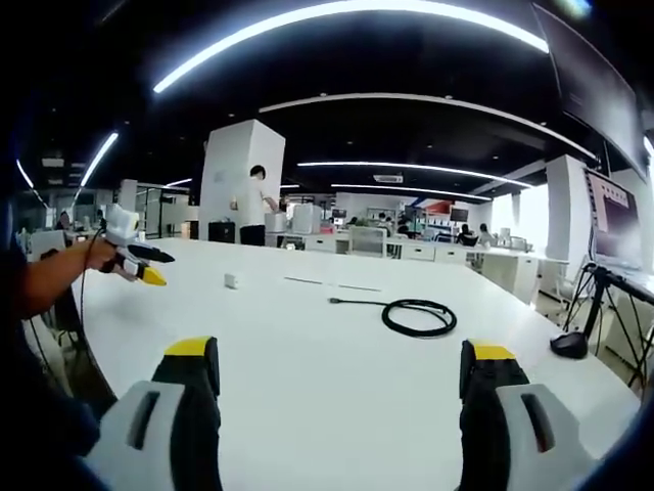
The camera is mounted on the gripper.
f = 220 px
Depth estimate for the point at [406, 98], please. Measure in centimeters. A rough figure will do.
227 centimeters.
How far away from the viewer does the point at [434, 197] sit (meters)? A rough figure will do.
5.60 meters.
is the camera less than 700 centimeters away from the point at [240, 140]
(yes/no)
Yes.
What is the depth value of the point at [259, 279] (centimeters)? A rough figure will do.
62 centimeters.
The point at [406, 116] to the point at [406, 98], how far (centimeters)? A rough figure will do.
52 centimeters.
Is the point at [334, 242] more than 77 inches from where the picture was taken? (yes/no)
Yes.
